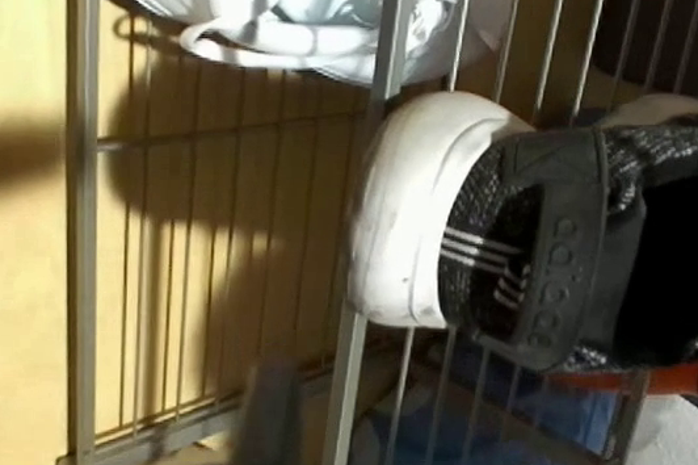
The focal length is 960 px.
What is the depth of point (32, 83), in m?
0.480
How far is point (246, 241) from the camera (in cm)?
63.6
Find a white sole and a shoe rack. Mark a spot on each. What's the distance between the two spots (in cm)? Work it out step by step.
White sole: at (437, 135), depth ~ 36.4 cm
Shoe rack: at (215, 149), depth ~ 58.5 cm
Gap across the image ~ 12.4 cm
Depth gap = 58.5 - 36.4 = 22.1 cm
Distance = sqrt(gap across the image**2 + depth gap**2) = sqrt(12.4**2 + 22.1**2) = 25.3 cm
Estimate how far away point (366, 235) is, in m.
0.374
